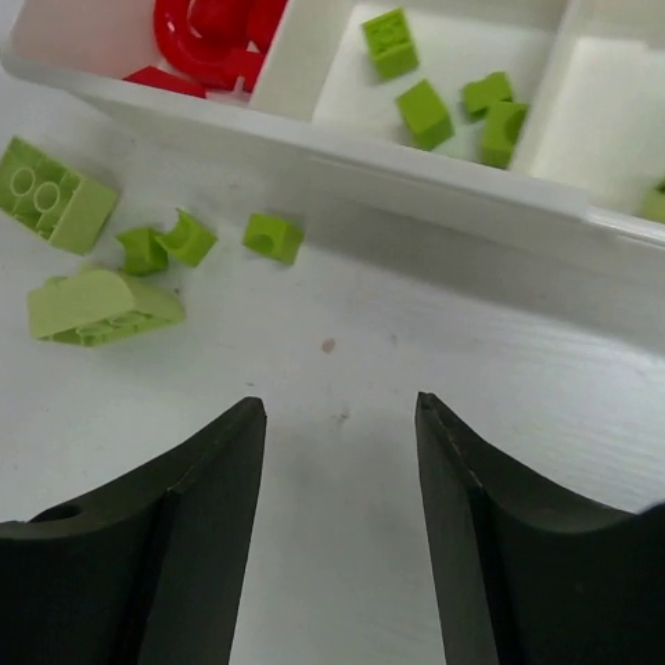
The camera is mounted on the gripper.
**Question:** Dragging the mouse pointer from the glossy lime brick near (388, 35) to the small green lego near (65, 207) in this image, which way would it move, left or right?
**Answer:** left

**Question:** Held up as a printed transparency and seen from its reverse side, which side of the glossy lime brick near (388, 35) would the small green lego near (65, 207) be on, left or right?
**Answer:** right

